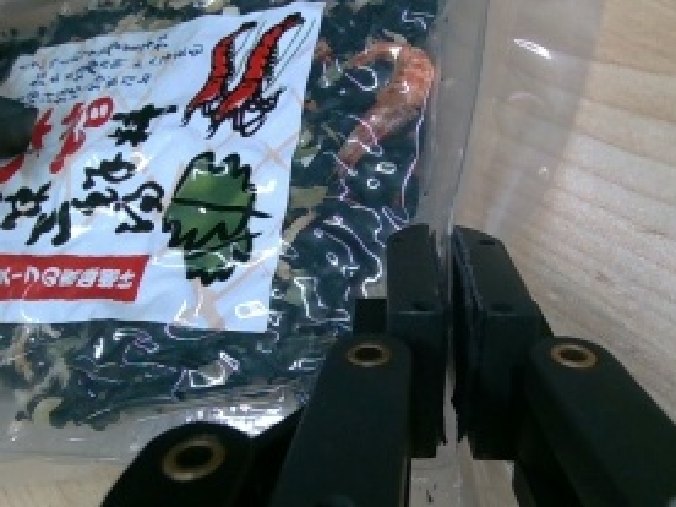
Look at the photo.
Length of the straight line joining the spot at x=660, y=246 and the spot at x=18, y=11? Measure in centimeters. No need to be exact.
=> 25 centimeters
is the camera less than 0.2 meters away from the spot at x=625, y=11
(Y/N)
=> Y
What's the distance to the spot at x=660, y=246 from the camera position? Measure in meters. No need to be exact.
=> 0.12 meters
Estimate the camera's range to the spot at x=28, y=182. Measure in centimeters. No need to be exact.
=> 18 centimeters
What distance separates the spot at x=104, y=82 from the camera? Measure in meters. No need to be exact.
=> 0.18 meters
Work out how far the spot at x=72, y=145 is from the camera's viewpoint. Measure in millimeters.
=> 177 millimeters
